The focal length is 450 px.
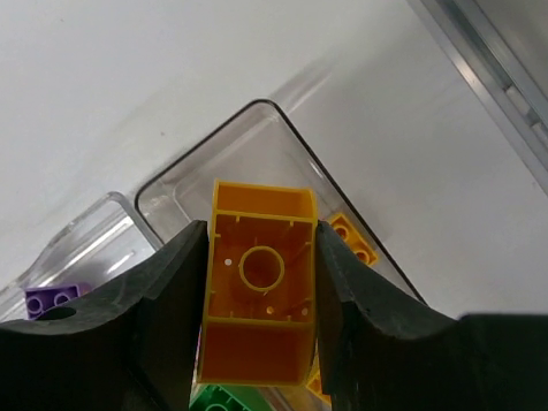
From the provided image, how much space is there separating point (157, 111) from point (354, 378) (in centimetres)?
21.7

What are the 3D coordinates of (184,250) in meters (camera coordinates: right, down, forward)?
(-0.022, 0.011, 0.115)

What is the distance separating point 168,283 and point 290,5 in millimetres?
199

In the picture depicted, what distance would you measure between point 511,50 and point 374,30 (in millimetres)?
88

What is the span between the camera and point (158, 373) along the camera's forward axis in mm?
86

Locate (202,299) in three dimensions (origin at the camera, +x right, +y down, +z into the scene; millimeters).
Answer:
(-20, 26, 129)

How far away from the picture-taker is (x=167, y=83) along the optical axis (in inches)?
9.92

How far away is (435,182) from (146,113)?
0.167m

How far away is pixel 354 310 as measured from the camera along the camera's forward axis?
7.9cm

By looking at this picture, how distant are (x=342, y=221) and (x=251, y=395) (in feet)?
0.352

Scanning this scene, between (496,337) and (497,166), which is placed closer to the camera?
(496,337)

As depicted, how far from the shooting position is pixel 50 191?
0.861 ft

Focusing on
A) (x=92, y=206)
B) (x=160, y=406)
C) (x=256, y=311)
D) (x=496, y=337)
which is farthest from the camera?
(x=92, y=206)

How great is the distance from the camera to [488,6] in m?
0.255

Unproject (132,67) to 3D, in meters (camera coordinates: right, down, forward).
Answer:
(-0.080, -0.079, 0.252)

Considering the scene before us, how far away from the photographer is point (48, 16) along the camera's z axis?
0.252 m

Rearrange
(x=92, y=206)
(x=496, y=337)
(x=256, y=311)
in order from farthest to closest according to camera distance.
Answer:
(x=92, y=206) > (x=256, y=311) > (x=496, y=337)

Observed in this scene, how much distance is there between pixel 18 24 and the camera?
0.830ft

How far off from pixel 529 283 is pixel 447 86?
0.391ft

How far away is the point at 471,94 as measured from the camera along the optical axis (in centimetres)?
24.4

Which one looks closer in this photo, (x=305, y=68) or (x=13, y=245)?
(x=305, y=68)

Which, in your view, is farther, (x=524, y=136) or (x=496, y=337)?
(x=524, y=136)

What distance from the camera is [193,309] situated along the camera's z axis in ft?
0.385
